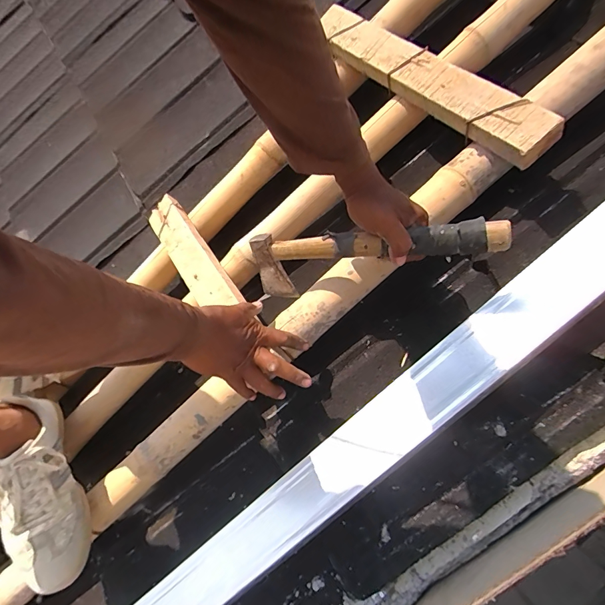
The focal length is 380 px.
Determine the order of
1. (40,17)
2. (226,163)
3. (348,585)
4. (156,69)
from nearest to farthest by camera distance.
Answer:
1. (348,585)
2. (226,163)
3. (156,69)
4. (40,17)

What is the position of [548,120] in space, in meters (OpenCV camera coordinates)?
(0.277, -0.205, 0.423)

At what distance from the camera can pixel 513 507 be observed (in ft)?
1.471

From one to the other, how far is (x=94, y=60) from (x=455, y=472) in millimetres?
1447

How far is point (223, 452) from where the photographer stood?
60.3 centimetres

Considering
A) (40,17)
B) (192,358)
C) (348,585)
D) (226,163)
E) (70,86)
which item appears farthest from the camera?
(40,17)

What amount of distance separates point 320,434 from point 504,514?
243mm

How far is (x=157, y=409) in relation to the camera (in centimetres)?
69.2

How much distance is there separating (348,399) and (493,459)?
7.47 inches

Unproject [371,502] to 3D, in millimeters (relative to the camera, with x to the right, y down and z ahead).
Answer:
(89, 260, 486)

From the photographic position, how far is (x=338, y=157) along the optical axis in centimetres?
41.1

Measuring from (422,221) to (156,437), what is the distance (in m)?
0.489

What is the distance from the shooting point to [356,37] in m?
0.579

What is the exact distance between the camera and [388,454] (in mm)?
440

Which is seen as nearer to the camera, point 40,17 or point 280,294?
point 280,294

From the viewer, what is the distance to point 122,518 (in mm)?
629

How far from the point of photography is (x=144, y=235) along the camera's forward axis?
0.853 m

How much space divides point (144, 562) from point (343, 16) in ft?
3.068

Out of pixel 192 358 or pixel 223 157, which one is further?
pixel 223 157

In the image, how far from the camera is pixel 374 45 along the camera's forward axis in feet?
1.840

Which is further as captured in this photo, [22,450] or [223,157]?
[223,157]

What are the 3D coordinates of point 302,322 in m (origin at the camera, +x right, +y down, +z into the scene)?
(0.000, 0.028, 0.525)

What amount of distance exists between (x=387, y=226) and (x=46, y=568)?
62.0 centimetres
